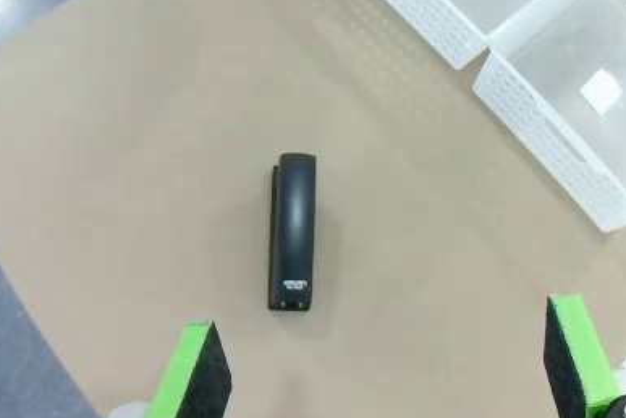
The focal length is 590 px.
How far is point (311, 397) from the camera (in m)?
0.42
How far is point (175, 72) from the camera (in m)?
0.51
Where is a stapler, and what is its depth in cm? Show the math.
Pixel: (293, 234)
Opposite edges: (289, 310), (294, 153)
Span in pixels = sqrt((294 - 289)^2 + (310 - 153)^2) = 157 px
Actual span ≈ 11.6 cm
Depth = focal length * actual span / span in pixels = 590 * 11.6 / 157 = 43.6 cm
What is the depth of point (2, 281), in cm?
123.9
